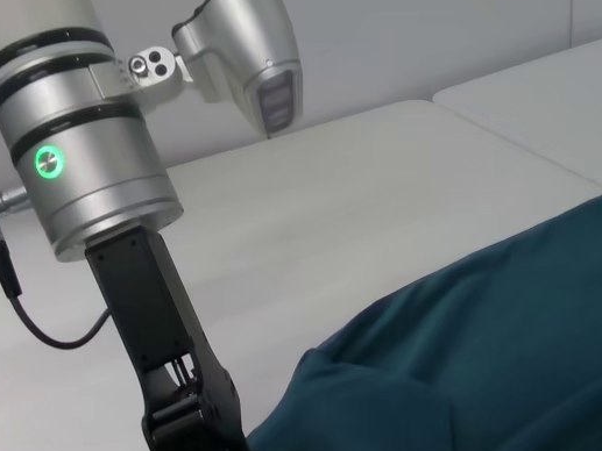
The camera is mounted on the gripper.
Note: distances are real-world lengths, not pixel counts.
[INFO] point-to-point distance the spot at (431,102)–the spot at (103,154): 532 millimeters
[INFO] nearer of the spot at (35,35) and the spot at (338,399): The spot at (35,35)
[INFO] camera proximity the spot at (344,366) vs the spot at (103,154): The spot at (103,154)
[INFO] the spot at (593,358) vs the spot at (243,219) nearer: The spot at (593,358)
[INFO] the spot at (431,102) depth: 768 millimeters
